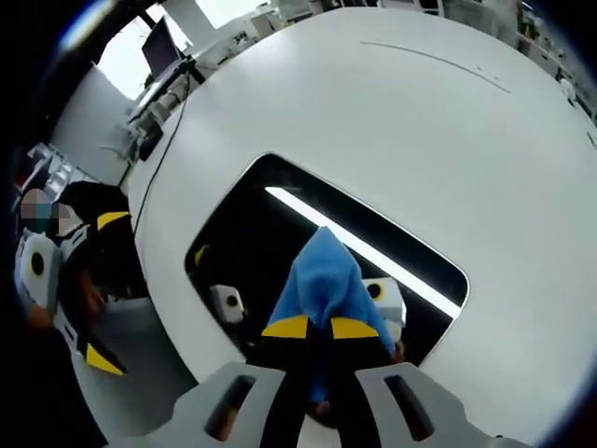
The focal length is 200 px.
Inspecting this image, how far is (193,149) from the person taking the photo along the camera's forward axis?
26.9cm

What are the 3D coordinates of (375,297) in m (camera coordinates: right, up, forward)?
(0.042, -0.045, 0.117)

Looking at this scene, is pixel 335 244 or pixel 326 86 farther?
pixel 326 86

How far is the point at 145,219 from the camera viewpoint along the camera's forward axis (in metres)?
0.264

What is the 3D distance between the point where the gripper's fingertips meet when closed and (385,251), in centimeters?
5.6

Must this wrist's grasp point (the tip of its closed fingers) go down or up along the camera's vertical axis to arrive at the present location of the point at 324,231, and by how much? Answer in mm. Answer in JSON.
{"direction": "up", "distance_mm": 52}

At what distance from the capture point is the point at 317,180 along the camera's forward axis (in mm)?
166

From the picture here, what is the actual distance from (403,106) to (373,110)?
36 millimetres

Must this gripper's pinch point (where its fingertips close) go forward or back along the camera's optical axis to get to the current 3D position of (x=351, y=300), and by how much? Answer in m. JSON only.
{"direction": "back", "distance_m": 0.022}

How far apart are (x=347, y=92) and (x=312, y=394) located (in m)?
0.294

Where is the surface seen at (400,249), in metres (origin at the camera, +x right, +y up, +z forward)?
(0.063, -0.016, 0.127)

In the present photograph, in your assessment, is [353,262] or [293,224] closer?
[353,262]

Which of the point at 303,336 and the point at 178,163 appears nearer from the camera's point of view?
the point at 303,336

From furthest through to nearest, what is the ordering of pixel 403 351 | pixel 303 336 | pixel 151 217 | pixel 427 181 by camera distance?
pixel 151 217
pixel 427 181
pixel 403 351
pixel 303 336

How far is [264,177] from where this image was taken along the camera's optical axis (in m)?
0.187

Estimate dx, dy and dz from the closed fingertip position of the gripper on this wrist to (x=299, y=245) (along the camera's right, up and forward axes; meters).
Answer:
(-0.019, 0.041, 0.024)

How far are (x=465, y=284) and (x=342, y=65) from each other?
1.069 ft

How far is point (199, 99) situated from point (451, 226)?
1.886 ft

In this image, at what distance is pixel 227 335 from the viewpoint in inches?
5.75

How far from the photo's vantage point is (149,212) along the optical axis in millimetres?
264

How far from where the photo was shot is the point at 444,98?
0.159m

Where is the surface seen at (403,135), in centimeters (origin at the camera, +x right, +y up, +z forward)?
(8.9, 8.7, 15.9)

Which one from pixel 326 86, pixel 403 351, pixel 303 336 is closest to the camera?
pixel 303 336

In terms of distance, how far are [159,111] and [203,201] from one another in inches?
92.95

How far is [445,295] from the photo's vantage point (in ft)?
0.349

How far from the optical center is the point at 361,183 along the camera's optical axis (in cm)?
15.7

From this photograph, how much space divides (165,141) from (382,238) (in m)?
0.509
